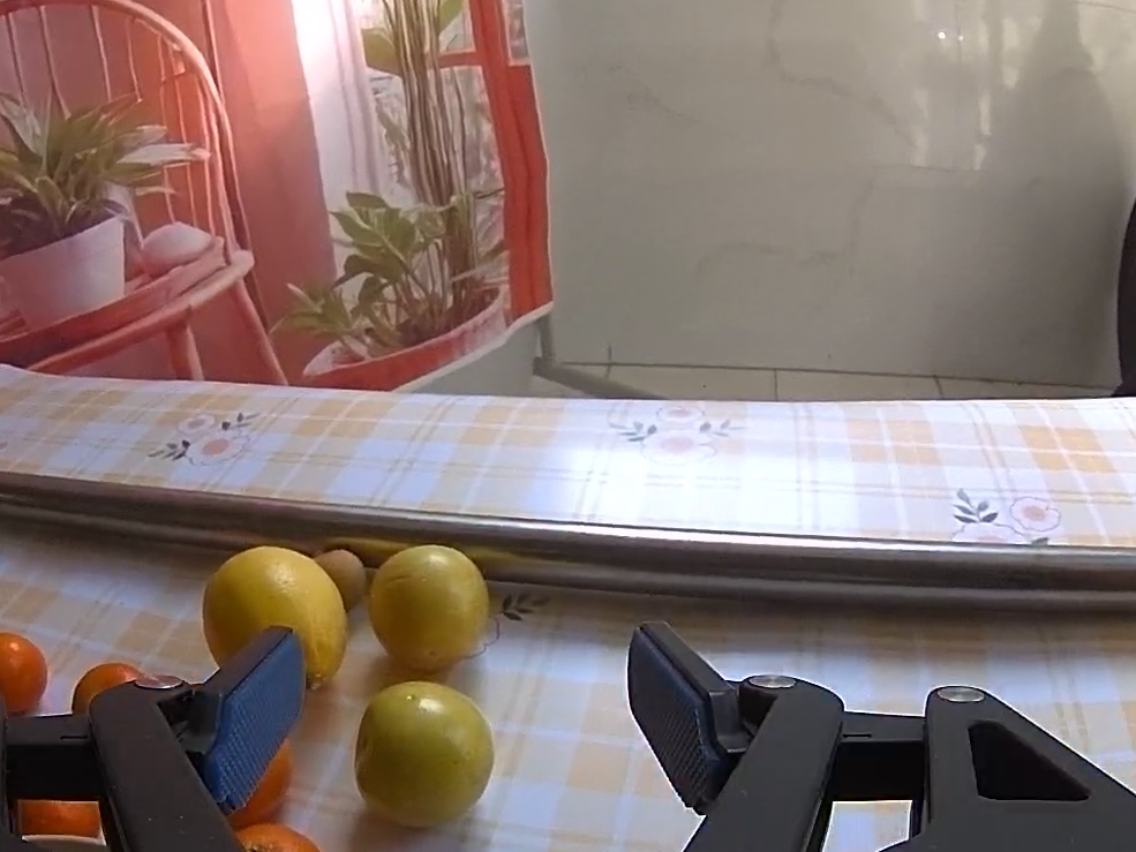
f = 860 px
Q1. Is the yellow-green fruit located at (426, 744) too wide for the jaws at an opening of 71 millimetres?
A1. No

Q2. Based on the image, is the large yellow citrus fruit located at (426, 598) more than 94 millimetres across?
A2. No

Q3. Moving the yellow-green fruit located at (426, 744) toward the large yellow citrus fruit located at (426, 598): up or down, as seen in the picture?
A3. Up

